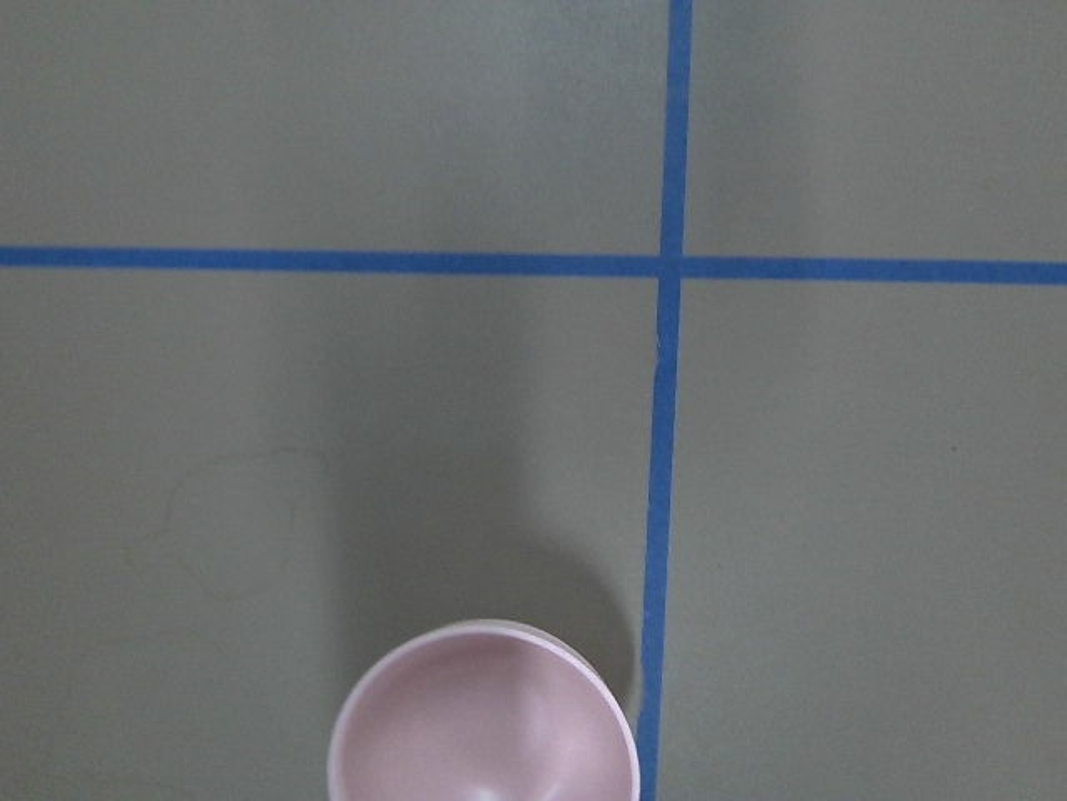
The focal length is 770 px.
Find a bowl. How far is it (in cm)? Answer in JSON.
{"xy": [484, 710], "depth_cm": 35.3}
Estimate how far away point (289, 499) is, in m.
0.36
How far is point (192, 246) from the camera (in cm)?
36.1
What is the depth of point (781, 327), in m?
0.34
